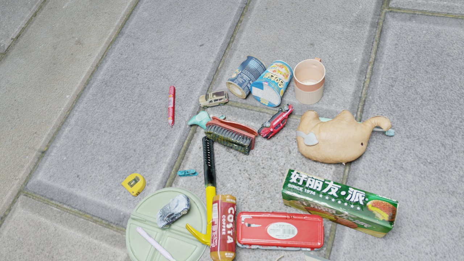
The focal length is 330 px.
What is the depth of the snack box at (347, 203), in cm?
75.8
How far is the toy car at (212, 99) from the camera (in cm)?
100.2
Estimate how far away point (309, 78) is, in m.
0.88
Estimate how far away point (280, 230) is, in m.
0.75
